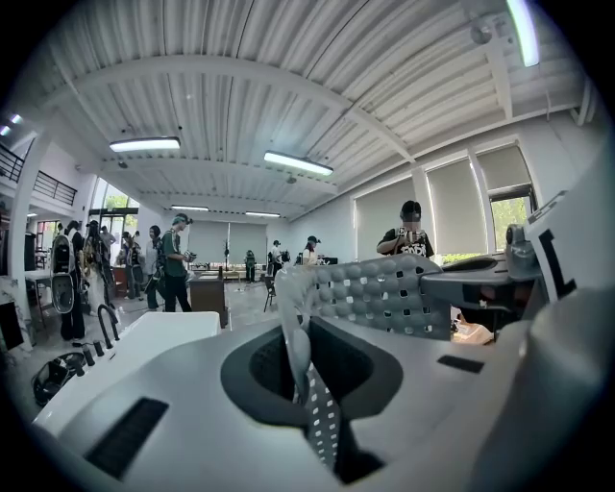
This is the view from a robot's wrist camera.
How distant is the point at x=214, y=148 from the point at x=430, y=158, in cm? 359.2 cm.
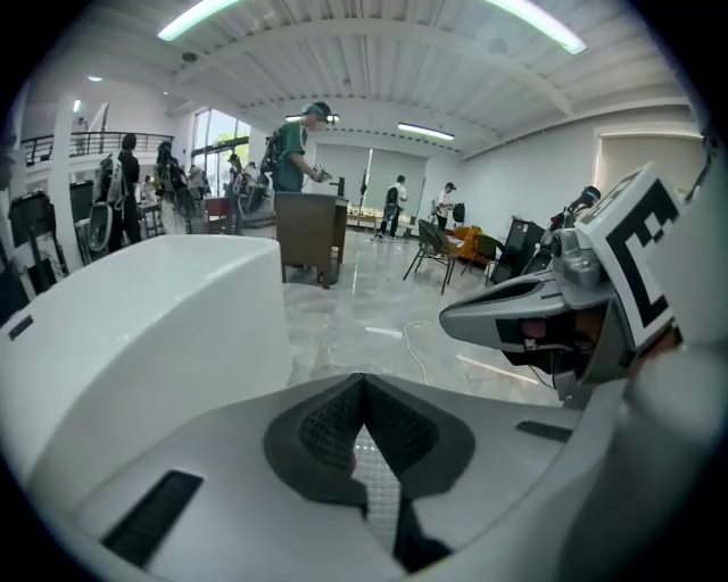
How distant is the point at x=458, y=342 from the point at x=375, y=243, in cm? 273.2 cm.
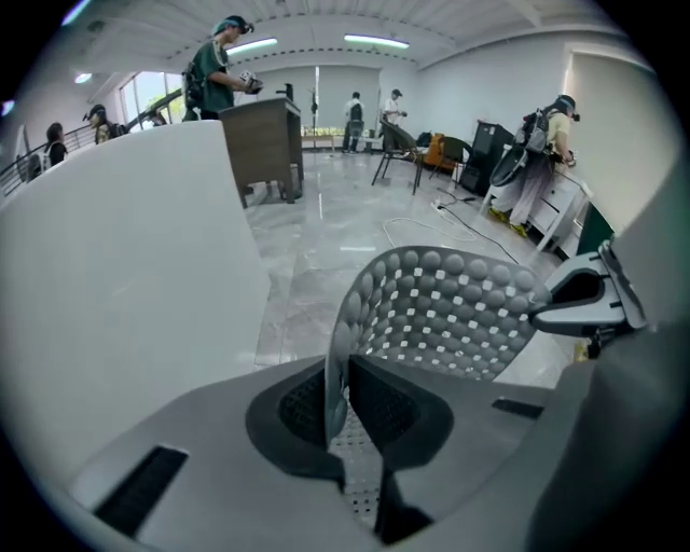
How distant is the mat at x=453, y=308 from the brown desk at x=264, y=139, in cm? 131.1 cm.
